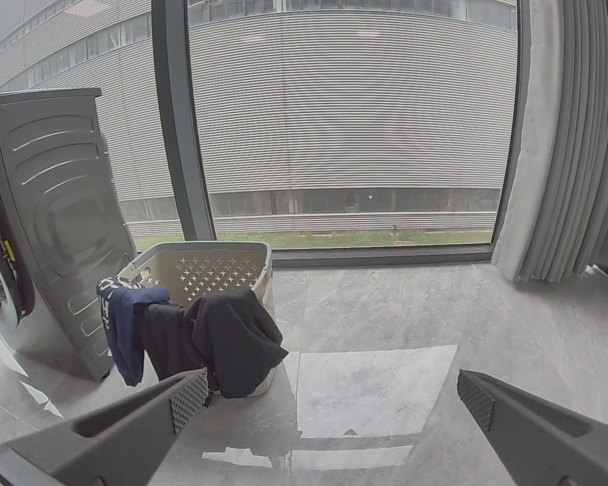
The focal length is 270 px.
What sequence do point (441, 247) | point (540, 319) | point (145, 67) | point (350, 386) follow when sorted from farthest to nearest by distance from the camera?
point (441, 247), point (145, 67), point (540, 319), point (350, 386)

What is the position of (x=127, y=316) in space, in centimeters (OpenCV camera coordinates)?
(-36.8, 15.3, 50.4)

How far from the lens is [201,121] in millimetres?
1084

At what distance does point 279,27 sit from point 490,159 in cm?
108.2

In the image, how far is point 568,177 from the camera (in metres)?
0.752

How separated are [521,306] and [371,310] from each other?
61.6cm

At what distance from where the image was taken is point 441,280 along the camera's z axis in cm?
108.6

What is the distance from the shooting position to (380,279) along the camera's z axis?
1142mm

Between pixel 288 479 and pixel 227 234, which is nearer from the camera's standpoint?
pixel 288 479

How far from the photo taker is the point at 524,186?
85.4cm

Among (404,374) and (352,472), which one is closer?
(352,472)

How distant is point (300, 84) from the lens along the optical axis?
0.995m

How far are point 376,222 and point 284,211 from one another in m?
0.434

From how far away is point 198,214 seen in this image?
1.162 metres

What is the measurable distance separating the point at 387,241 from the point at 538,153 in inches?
30.04

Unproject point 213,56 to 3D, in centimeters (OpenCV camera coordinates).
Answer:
(-38.2, -76.2, 95.7)

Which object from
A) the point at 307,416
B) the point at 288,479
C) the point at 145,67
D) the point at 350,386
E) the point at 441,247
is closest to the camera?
the point at 288,479

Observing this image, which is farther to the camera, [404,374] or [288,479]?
[404,374]

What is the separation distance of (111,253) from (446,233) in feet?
4.648

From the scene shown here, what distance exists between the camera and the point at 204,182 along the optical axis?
1.201 m

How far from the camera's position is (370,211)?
121.9 cm

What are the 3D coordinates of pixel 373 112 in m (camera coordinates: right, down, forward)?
(0.279, -0.536, 1.023)

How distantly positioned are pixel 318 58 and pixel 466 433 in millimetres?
1318
